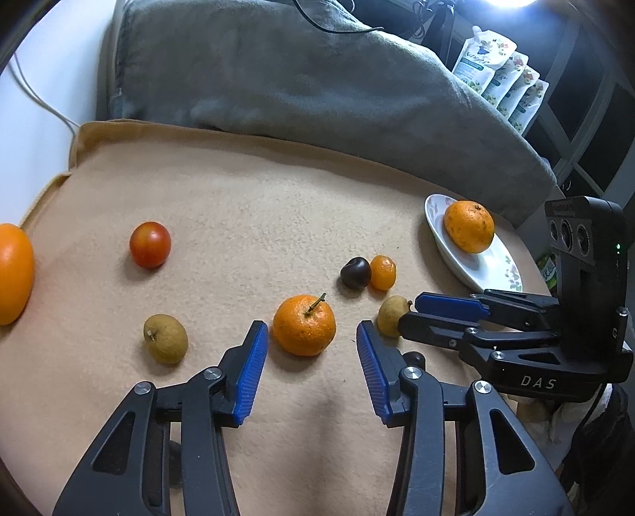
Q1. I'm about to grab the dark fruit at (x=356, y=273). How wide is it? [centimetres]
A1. About 2.5 centimetres.

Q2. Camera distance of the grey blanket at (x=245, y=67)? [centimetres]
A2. It's 19.0 centimetres away.

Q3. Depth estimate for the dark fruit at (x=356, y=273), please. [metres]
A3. Approximately 0.178 metres.

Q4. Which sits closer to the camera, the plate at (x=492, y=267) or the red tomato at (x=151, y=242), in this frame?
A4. The red tomato, I think.

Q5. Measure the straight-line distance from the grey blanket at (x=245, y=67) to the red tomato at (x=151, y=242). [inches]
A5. I'd say 8.1 inches.

